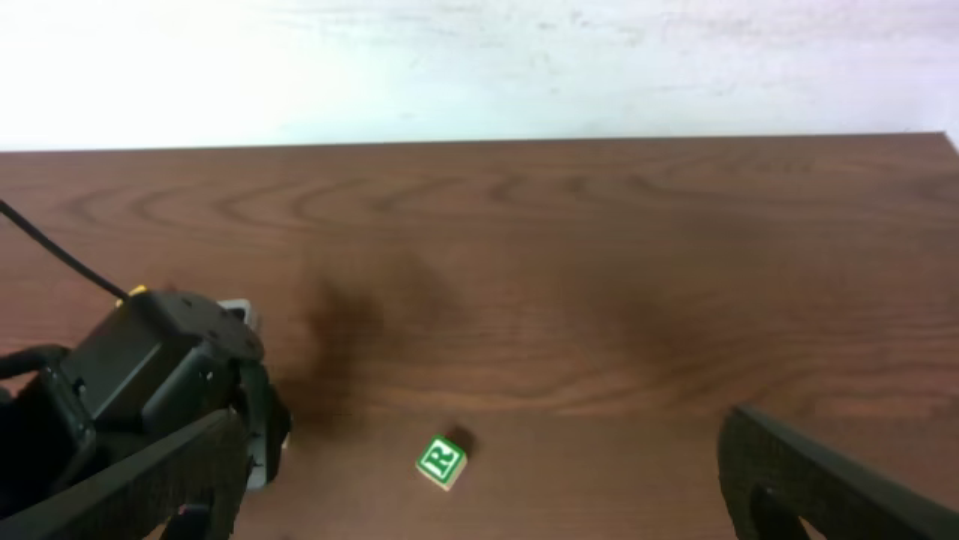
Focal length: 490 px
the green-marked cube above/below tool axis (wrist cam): 23 centimeters down
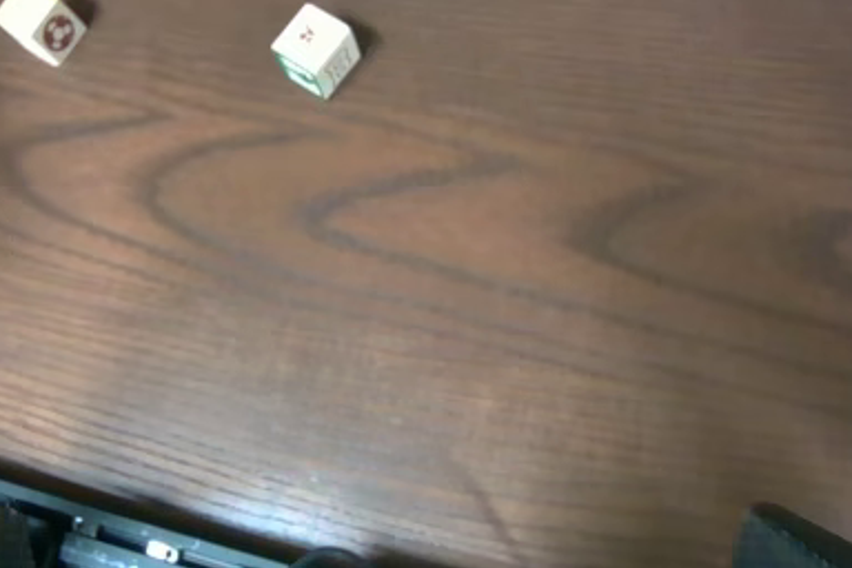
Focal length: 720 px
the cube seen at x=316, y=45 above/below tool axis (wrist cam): 4 centimeters up
